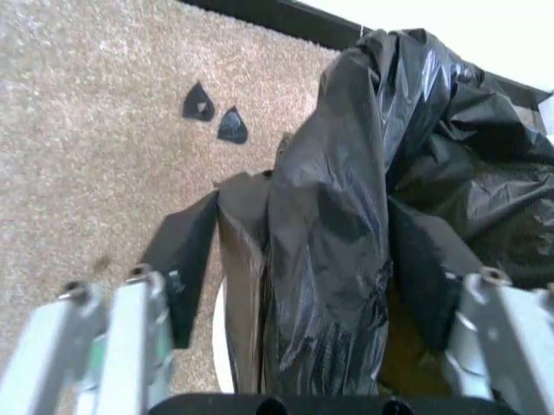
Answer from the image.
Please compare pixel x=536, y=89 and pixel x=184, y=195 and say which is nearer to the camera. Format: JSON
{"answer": "pixel x=184, y=195"}
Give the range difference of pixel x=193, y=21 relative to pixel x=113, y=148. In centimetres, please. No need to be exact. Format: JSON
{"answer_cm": 9}
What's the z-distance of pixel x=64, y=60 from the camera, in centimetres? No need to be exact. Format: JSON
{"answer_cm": 35}
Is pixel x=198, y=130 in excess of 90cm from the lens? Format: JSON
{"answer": false}
